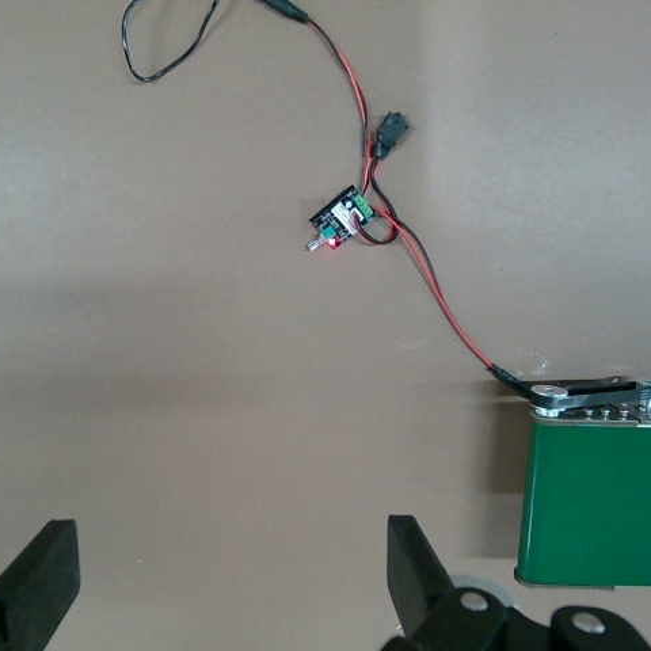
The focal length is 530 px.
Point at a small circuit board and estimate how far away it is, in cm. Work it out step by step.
Position in the image: (338, 220)
Opposite edges: (307, 248), (365, 200)
Size in the image = sqrt((365 - 307)^2 + (248 - 200)^2) = 75 px
Actual size ≈ 6.5 cm
Distance = focal length * actual size / size in the image = 530 * 6.5 / 75 = 45.9 cm
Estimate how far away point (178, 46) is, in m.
0.456
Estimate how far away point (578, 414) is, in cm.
44.3
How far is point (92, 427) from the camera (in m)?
0.528
